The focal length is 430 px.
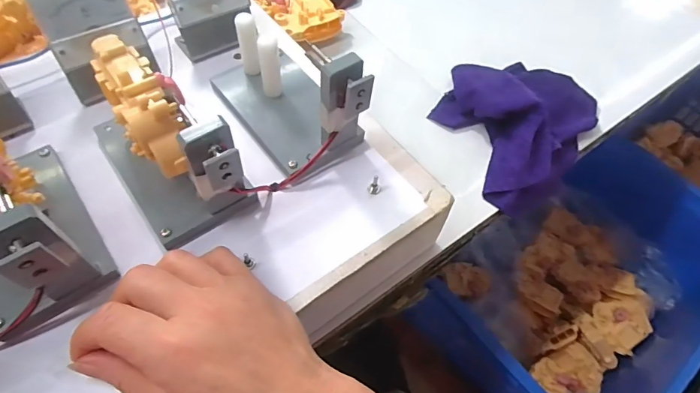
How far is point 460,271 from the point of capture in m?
0.880

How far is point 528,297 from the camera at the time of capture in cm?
83.3

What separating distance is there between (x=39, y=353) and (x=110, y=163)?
13.1cm

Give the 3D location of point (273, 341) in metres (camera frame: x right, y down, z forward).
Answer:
(-0.041, 0.077, 0.229)

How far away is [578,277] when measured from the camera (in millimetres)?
860

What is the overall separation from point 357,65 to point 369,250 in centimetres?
12.0

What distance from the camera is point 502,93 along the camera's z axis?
416 mm

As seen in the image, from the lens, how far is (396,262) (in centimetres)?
33.4

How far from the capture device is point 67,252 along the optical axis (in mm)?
226

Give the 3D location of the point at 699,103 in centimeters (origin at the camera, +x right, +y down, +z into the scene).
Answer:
(100.7, -26.9, 125.2)

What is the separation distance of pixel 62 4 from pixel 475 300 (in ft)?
2.562

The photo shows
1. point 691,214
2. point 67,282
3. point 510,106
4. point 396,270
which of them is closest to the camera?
point 67,282

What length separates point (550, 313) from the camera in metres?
0.817

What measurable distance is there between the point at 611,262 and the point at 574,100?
58.8 cm

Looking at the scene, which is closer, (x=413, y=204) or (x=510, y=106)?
(x=413, y=204)

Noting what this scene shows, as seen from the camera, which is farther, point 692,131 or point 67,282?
point 692,131

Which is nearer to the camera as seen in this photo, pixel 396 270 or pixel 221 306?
pixel 221 306

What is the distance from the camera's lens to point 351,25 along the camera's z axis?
51.7 cm

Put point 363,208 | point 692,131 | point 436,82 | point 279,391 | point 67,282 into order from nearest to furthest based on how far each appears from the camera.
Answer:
1. point 279,391
2. point 67,282
3. point 363,208
4. point 436,82
5. point 692,131

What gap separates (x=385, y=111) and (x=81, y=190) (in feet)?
0.902

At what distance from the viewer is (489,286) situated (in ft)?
2.812

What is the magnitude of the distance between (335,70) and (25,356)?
0.791ft

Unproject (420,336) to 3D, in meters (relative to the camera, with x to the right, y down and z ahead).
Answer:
(0.134, 0.264, 0.818)
